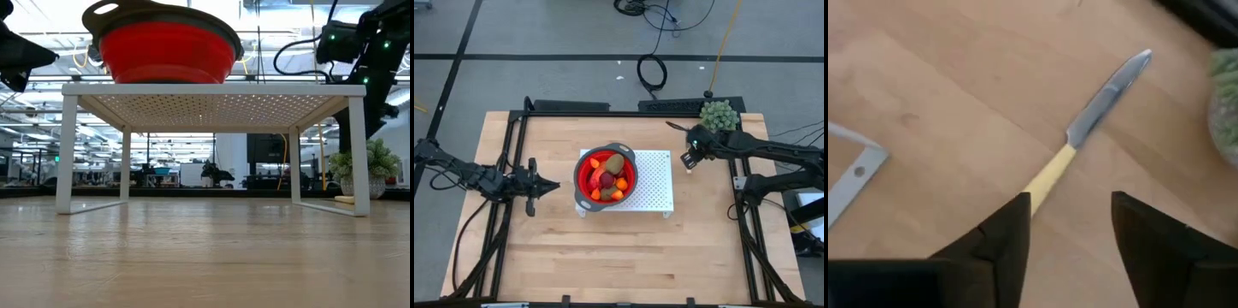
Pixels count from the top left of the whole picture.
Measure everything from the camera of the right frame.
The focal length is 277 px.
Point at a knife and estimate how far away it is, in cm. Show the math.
Pixel: (1089, 128)
Endpoints: (1073, 121), (1090, 133)
Apparent size = sqrt((1090 - 1073)**2 + (133 - 121)**2) = 21 px
Actual size ~ 1.5 cm
Distance = focal length * actual size / apparent size = 277 * 1.5 / 21 = 19.8 cm
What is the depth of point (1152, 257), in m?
0.073
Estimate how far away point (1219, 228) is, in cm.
20.7
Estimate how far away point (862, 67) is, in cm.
19.5
